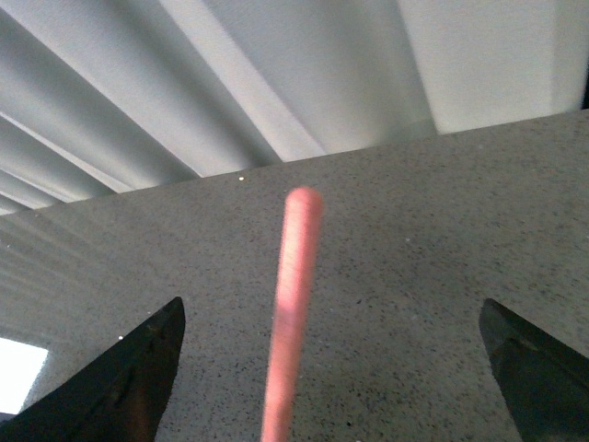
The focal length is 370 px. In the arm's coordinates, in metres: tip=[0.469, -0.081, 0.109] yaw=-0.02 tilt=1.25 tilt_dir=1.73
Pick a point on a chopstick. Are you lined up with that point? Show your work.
Chopstick: at (293, 305)
Spot straight below the gripper: (323, 307)
Gap right in the image ≈ -0.007 m
Gap up in the image ≈ 0.000 m
Image right, in the arm's axes = (cos(yaw), sin(yaw)) = (cos(-0.02), sin(-0.02)) = (1.000, -0.020)
Image up, in the arm's axes = (-sin(yaw), cos(yaw)) = (0.020, 1.000)
Move = gap right · image right + gap up · image up = -0.007 · (1.000, -0.020) + 0.000 · (0.020, 1.000) = (-0.007, 0.000) m
New position = tip + move = (0.469, -0.081) + (-0.007, 0.000) = (0.462, -0.081) m
Distance to move = √((-0.007)² + 0.000²) = 0.007 m
Lined up (within 0.02 m)? 0.007 < 0.02, so yes
